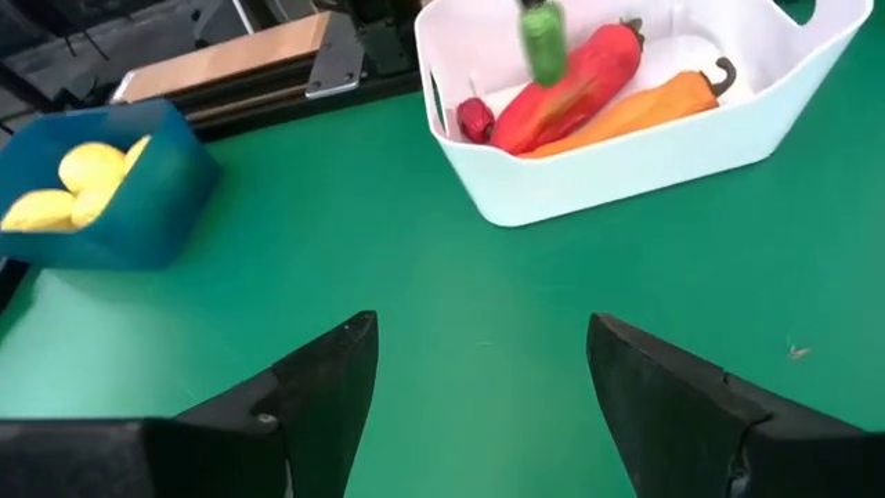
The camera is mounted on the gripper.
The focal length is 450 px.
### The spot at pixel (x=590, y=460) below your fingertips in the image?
Yes

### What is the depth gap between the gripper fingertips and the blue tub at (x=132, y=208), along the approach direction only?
208 mm

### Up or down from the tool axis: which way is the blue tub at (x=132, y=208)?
Down

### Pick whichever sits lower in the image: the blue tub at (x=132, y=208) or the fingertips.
The fingertips

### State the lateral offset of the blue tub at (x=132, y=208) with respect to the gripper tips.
Left by 233 mm

